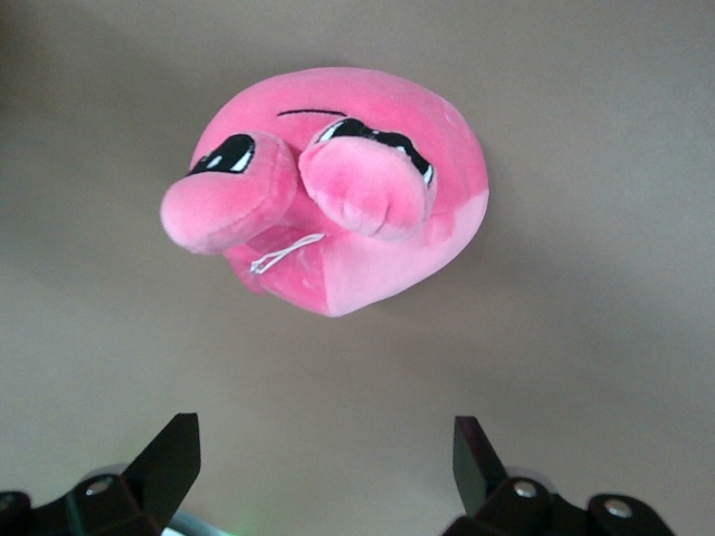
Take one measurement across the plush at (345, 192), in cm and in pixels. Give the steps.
True span ≈ 16.0 cm
Opposite edges: (217, 114), (452, 258)
Span in the image = sqrt((452 - 217)^2 + (258 - 114)^2) = 276 px
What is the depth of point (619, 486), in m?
0.427
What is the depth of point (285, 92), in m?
0.229
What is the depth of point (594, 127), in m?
0.306
